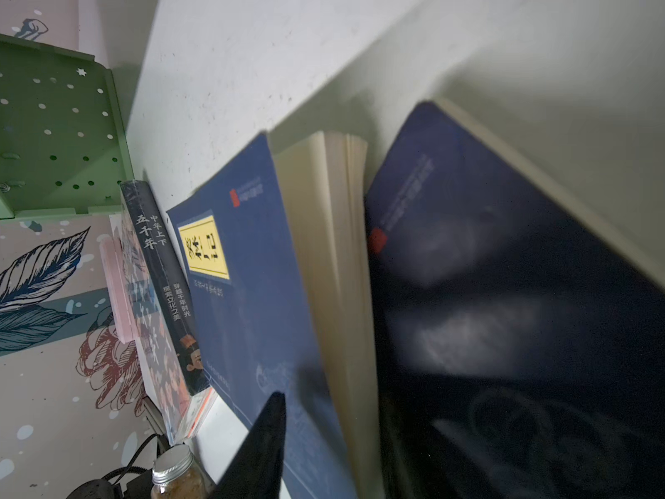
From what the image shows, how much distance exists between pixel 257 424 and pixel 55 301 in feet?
2.642

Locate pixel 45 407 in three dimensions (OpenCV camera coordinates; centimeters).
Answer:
(-60.4, 31.0, 59.2)

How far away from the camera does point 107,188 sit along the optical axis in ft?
1.192

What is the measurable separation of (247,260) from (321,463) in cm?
7.4

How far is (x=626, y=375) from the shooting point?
5.1 centimetres

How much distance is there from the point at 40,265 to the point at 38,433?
1.067 feet

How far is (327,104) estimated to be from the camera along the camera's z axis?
0.330 ft

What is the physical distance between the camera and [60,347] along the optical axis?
0.617 metres

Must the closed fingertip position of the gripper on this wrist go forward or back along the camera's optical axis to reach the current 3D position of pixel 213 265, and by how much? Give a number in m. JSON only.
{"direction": "forward", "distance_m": 0.049}

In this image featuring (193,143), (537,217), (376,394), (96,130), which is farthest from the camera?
(96,130)

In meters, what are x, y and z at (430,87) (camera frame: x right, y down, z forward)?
(0.026, -0.040, 0.074)

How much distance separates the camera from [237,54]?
0.453 feet

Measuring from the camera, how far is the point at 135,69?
0.293m

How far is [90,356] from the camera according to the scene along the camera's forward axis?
647mm

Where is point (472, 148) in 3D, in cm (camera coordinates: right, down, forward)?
(3.0, -2.0, 6.0)

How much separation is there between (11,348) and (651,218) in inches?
35.49

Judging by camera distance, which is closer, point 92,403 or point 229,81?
point 229,81

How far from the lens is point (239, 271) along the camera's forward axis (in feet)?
0.388

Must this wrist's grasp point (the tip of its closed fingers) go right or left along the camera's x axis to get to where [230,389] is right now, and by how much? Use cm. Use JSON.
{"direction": "left", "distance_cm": 6.1}

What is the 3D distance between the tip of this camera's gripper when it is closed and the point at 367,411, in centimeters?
1.9

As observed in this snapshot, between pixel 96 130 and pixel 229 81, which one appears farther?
pixel 96 130

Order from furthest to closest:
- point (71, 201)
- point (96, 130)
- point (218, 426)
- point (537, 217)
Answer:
point (96, 130)
point (71, 201)
point (218, 426)
point (537, 217)

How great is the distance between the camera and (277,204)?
8.3 centimetres

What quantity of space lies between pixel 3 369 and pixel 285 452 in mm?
787

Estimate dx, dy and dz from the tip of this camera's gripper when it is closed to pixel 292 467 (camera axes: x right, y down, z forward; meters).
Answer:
(-0.016, 0.038, 0.026)
